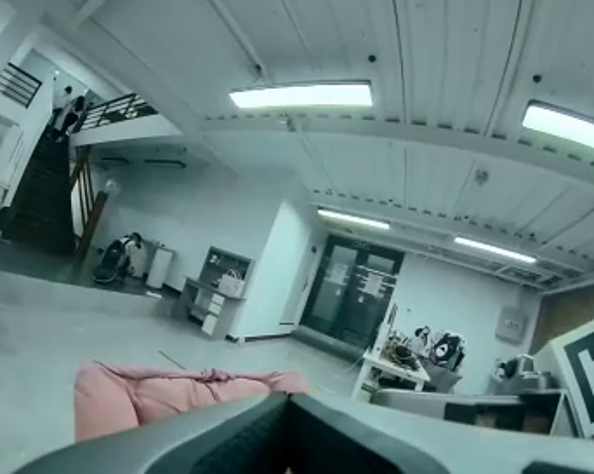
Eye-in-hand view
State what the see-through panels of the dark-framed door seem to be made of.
They seem to be made of glass.
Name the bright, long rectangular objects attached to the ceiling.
They are ceiling lights.
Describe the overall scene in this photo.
This is a tilted, wide-angle view of a large indoor room with pale walls, a ribbed white ceiling and bright rectangular lights. A staircase rises on the left to an upper level, and desks, a dark-framed glass door and other furniture stand around the room. Part of a soft pink item and dark gripper parts fill the bottom of the view.
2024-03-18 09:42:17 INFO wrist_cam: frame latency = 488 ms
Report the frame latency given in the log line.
488 ms
Ranking the seat near column 143, row 395 and the spot at column 516, row 158 by distance from the camera, which comes out farther? Answer in JSON.
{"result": "spot at column 516, row 158"}
